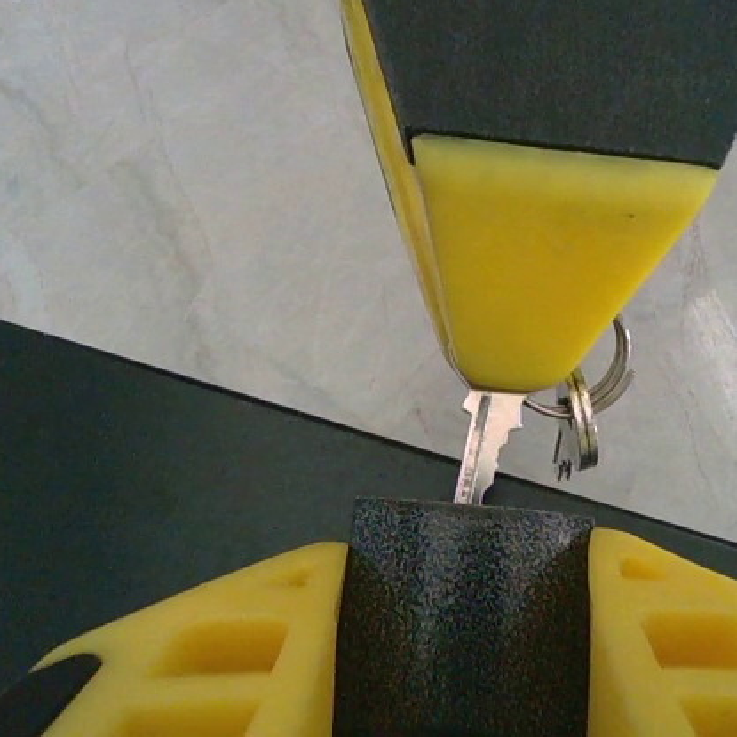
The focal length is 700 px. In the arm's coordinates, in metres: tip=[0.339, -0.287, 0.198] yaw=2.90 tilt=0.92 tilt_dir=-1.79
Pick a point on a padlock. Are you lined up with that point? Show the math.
Padlock: at (464, 633)
Where the gripper would land, going straight down: (462, 576)
Gap right in the image ≈ 0.001 m
Gap up in the image ≈ -0.007 m
Image right, in the arm's axes = (cos(yaw), sin(yaw)) = (cos(2.90), sin(2.90)) = (-0.971, 0.239)
Image up, in the arm's axes = (-sin(yaw), cos(yaw)) = (-0.239, -0.971)
Move = gap right · image right + gap up · image up = 0.001 · (-0.971, 0.239) + (-0.007) · (-0.239, -0.971) = (0.001, 0.007) m
New position = tip + move = (0.339, -0.287) + (0.001, 0.007) = (0.340, -0.280) m
Distance to move = √(0.001² + 0.007²) = 0.007 m
Lined up (within 0.02 m)? 0.007 < 0.02, so yes
